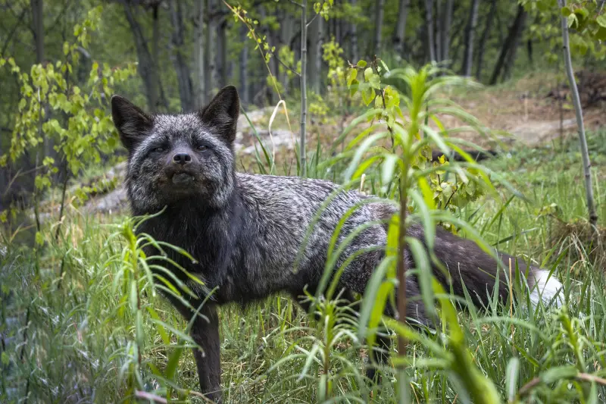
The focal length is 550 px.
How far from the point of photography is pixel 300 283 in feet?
12.6

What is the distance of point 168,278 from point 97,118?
2585 millimetres

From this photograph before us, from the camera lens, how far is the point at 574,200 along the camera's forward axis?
5914 mm

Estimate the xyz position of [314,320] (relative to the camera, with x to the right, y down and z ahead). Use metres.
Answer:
(0.09, 0.87, 4.02)

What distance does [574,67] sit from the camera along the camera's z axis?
17125 millimetres

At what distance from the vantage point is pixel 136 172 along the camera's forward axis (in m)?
3.60

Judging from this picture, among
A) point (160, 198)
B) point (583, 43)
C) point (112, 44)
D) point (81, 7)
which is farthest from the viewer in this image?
point (112, 44)

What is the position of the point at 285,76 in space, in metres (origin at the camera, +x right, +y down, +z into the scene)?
(-0.64, -4.47, 19.56)

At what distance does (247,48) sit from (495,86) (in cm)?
1238

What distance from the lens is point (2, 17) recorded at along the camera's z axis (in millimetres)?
18141

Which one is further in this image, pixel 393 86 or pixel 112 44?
pixel 112 44

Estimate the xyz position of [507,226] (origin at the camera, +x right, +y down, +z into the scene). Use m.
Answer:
(2.06, 0.24, 5.49)

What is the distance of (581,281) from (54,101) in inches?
199

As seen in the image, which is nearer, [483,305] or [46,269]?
[483,305]

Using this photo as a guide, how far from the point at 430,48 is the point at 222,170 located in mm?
21638

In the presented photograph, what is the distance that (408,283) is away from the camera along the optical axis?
366cm

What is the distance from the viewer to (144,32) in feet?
85.9

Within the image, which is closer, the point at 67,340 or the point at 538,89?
the point at 67,340

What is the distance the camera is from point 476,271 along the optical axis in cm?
379

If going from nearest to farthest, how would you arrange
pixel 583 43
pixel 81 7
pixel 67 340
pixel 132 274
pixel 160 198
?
pixel 132 274, pixel 67 340, pixel 160 198, pixel 583 43, pixel 81 7

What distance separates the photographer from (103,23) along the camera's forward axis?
23391 millimetres

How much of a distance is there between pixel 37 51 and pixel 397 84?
9.52m

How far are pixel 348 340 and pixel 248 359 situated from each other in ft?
2.49
